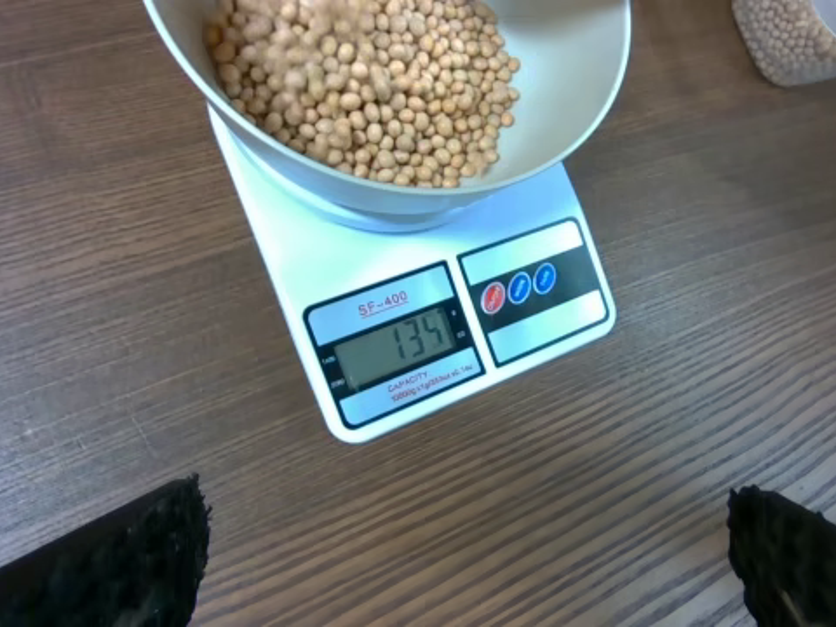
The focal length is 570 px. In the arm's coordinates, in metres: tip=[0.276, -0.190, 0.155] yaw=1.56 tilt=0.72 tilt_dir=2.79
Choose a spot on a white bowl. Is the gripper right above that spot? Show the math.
White bowl: at (568, 35)
Going straight down, the gripper lands at: (374, 467)
Gap right in the picture ≈ 0.065 m
Gap up in the picture ≈ 0.180 m
Picture right, in the arm's axes = (cos(yaw), sin(yaw)) = (cos(1.56), sin(1.56)) = (0.011, 1.000)
Picture up, in the arm's axes = (-sin(yaw), cos(yaw)) = (-1.000, 0.011)
Move = gap right × picture right + gap up × picture up = 0.065 × (0.011, 1.000) + 0.180 × (-1.000, 0.011) = (-0.179, 0.067) m
New position = tip + move = (0.276, -0.190) + (-0.179, 0.067) = (0.097, -0.123) m
Length of the move = √((-0.179)² + 0.067²) = 0.191 m
Lined up (within 0.02 m)? 0.191 ≥ 0.02, so no
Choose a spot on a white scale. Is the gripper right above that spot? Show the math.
White scale: at (439, 302)
Going straight down, the gripper lands at: (374, 467)
Gap right in the picture ≈ 0.024 m
Gap up in the picture ≈ 0.073 m
Picture right, in the arm's axes = (cos(yaw), sin(yaw)) = (cos(1.56), sin(1.56)) = (0.011, 1.000)
Picture up, in the arm's axes = (-sin(yaw), cos(yaw)) = (-1.000, 0.011)
Move = gap right × picture right + gap up × picture up = 0.024 × (0.011, 1.000) + 0.073 × (-1.000, 0.011) = (-0.073, 0.025) m
New position = tip + move = (0.276, -0.190) + (-0.073, 0.025) = (0.203, -0.165) m
Length of the move = √((-0.073)² + 0.025²) = 0.077 m
Lined up (within 0.02 m)? 0.077 ≥ 0.02, so no
